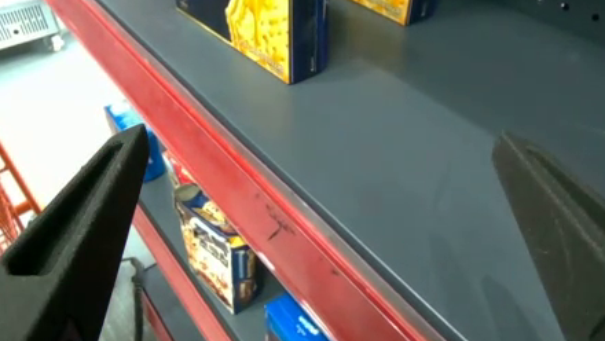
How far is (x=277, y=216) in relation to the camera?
0.751 ft

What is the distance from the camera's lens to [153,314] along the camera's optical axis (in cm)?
103.9

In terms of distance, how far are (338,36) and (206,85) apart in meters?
0.114

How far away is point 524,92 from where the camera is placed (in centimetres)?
27.9

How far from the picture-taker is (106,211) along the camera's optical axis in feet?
0.305

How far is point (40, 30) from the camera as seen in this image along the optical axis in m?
1.693

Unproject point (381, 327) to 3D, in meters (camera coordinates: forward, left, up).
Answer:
(0.193, -0.034, -0.067)

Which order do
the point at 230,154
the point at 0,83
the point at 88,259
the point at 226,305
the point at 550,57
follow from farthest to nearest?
1. the point at 0,83
2. the point at 226,305
3. the point at 550,57
4. the point at 230,154
5. the point at 88,259

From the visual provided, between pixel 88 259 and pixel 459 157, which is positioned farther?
pixel 459 157

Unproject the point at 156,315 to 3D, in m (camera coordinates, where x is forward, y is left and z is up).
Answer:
(1.031, 0.332, -0.331)

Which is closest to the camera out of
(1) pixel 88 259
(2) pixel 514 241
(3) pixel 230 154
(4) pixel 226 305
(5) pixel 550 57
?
(1) pixel 88 259

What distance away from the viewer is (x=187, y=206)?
0.576 m

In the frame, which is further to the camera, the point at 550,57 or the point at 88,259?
the point at 550,57

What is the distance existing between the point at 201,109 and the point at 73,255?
20.0 cm

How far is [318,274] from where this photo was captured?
21.5 centimetres

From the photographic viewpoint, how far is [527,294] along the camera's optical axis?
7.26 inches

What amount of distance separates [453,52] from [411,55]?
2.9 cm

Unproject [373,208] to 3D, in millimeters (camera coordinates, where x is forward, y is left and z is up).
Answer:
(217, -34, -18)

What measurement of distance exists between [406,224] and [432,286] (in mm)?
32

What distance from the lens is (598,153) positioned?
0.806 ft

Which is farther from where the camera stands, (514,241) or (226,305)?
(226,305)

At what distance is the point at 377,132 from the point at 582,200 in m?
0.163

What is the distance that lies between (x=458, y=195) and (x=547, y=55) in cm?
15.8
